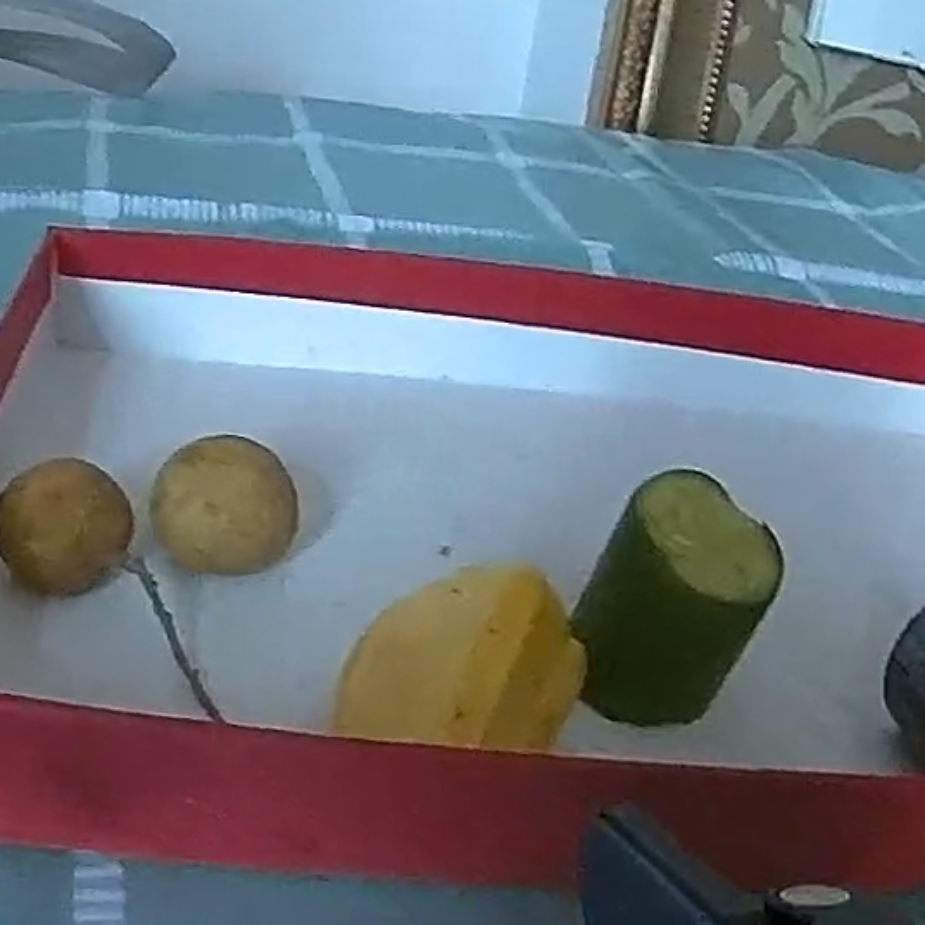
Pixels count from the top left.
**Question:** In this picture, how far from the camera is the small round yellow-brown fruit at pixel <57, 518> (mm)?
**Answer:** It's about 244 millimeters away.

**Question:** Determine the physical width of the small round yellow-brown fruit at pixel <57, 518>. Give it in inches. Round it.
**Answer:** I'd put it at 1 inch.

